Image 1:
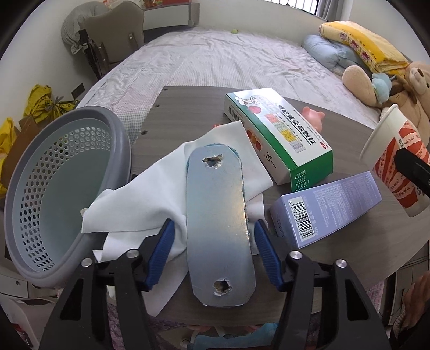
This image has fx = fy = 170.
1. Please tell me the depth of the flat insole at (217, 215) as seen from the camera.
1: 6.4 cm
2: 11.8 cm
2
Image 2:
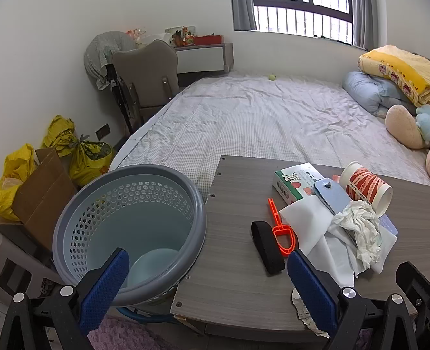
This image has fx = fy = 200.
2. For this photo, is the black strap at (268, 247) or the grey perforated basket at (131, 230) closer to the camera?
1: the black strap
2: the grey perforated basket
1
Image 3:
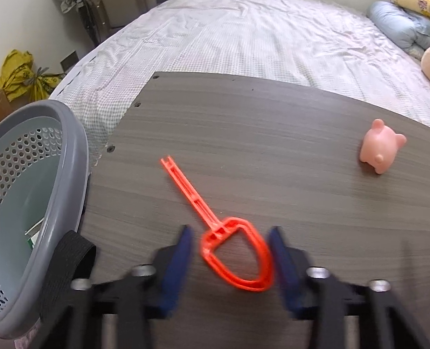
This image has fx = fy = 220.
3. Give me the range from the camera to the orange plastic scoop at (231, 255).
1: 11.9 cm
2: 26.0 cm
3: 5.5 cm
1
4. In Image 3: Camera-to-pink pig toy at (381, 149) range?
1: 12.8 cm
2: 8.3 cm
1
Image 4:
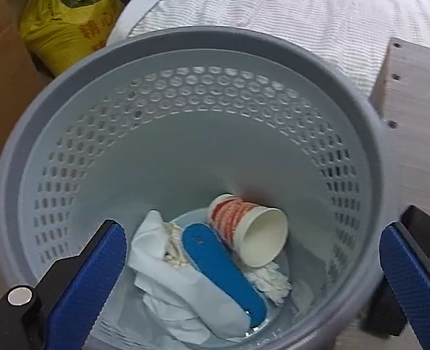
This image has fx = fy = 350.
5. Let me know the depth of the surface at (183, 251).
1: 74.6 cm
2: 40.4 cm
2
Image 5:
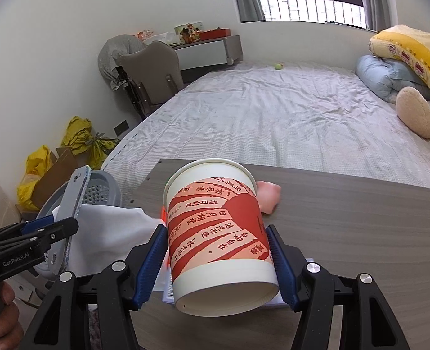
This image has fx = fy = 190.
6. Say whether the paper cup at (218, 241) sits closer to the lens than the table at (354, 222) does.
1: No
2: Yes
2
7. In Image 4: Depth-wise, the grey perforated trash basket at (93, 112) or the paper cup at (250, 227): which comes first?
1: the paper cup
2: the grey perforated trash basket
2
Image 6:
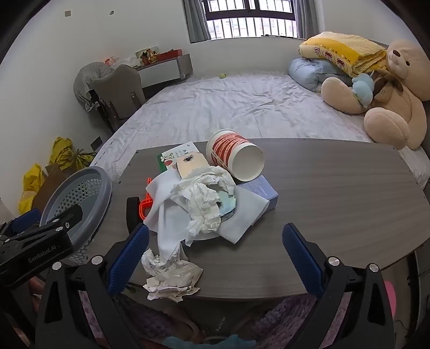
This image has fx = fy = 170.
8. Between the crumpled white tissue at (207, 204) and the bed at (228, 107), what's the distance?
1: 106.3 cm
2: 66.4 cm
2
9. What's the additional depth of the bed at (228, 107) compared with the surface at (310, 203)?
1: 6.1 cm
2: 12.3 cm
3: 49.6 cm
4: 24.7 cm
3
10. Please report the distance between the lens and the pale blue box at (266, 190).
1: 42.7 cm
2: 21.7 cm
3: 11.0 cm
2
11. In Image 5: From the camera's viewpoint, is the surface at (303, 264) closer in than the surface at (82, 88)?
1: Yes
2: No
1
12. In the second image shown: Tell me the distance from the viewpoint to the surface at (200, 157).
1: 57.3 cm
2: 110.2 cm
1
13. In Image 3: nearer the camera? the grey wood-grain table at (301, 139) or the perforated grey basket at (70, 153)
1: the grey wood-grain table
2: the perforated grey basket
2
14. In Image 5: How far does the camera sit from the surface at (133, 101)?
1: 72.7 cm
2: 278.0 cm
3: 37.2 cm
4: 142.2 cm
4
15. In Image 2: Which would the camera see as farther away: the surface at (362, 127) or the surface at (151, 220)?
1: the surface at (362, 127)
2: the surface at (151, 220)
1
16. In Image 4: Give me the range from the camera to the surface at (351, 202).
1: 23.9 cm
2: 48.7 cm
1
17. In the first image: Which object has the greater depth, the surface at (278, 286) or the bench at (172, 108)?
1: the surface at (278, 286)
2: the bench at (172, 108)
2
